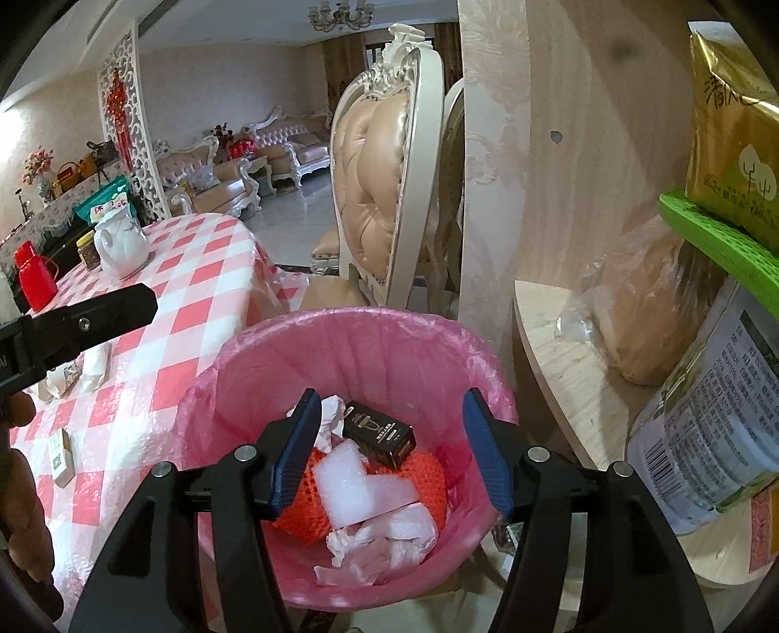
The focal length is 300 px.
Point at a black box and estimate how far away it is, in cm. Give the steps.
Location: (380, 434)
Edge pixels: (343, 421), (411, 452)
Span in pixels = sqrt((411 - 343)^2 + (452 - 421)^2) = 75 px
True span: about 8.0 cm
Distance from the camera = focal length * true span / span in pixels = 300 * 8.0 / 75 = 32.0 cm
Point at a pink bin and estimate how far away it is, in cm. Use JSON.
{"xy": [341, 331], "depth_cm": 27.8}
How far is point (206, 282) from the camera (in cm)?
37.2
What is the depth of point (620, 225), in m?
0.187
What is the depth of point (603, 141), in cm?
15.3
